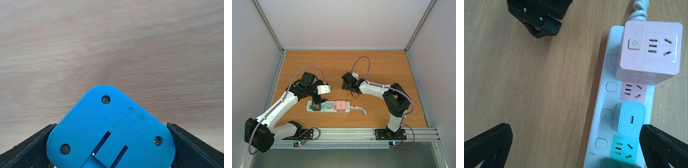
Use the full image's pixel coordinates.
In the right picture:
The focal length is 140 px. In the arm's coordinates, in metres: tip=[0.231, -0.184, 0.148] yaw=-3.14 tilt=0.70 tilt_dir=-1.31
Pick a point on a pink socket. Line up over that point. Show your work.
Pink socket: at (633, 91)
Going straight down, the gripper lands at: (592, 122)
Offset right in the image ≈ 0.061 m
Offset up in the image ≈ 0.044 m
Image right, in the arm's axes = (cos(yaw), sin(yaw)) = (cos(-3.14), sin(-3.14)) = (-1.000, -0.002)
Image up, in the arm's axes = (-sin(yaw), cos(yaw)) = (0.002, -1.000)
Move = offset right × image right + offset up × image up = 0.061 × (-1.000, -0.002) + 0.044 × (0.002, -1.000) = (-0.061, -0.044) m
Goal = tip + move = (0.231, -0.184) + (-0.061, -0.044) = (0.170, -0.228) m
Length of the move = √((-0.061)² + (-0.044)²) = 0.075 m
Lined up before moving (within 0.02 m)? 0.075 ≥ 0.02, so no
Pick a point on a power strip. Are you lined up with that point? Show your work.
Power strip: at (607, 101)
Going straight down, the gripper lands at: (592, 122)
Offset right in the image ≈ 0.023 m
Offset up in the image ≈ 0.030 m
Image right, in the arm's axes = (cos(yaw), sin(yaw)) = (cos(-3.14), sin(-3.14)) = (-1.000, -0.002)
Image up, in the arm's axes = (-sin(yaw), cos(yaw)) = (0.002, -1.000)
Move = offset right × image right + offset up × image up = 0.023 × (-1.000, -0.002) + 0.030 × (0.002, -1.000) = (-0.023, -0.030) m
Goal = tip + move = (0.231, -0.184) + (-0.023, -0.030) = (0.208, -0.214) m
Length of the move = √((-0.023)² + (-0.030)²) = 0.038 m
Lined up (within 0.02 m)? 0.038 ≥ 0.02, so no
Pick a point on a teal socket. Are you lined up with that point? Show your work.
Teal socket: at (621, 148)
Going straight down, the gripper lands at: (592, 122)
Offset right in the image ≈ 0.040 m
Offset up in the image ≈ -0.035 m
Image right, in the arm's axes = (cos(yaw), sin(yaw)) = (cos(-3.14), sin(-3.14)) = (-1.000, -0.002)
Image up, in the arm's axes = (-sin(yaw), cos(yaw)) = (0.002, -1.000)
Move = offset right × image right + offset up × image up = 0.040 × (-1.000, -0.002) + (-0.035) × (0.002, -1.000) = (-0.040, 0.035) m
Goal = tip + move = (0.231, -0.184) + (-0.040, 0.035) = (0.191, -0.149) m
Length of the move = √((-0.040)² + 0.035²) = 0.053 m
Lined up (within 0.02 m)? 0.053 ≥ 0.02, so no
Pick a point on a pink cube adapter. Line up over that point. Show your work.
Pink cube adapter: at (649, 52)
Going straight down, the gripper lands at: (592, 122)
Offset right in the image ≈ 0.069 m
Offset up in the image ≈ 0.076 m
Image right, in the arm's axes = (cos(yaw), sin(yaw)) = (cos(-3.14), sin(-3.14)) = (-1.000, -0.002)
Image up, in the arm's axes = (-sin(yaw), cos(yaw)) = (0.002, -1.000)
Move = offset right × image right + offset up × image up = 0.069 × (-1.000, -0.002) + 0.076 × (0.002, -1.000) = (-0.069, -0.076) m
Goal = tip + move = (0.231, -0.184) + (-0.069, -0.076) = (0.162, -0.260) m
Length of the move = √((-0.069)² + (-0.076)²) = 0.103 m
Lined up before moving (within 0.02 m)? 0.103 ≥ 0.02, so no
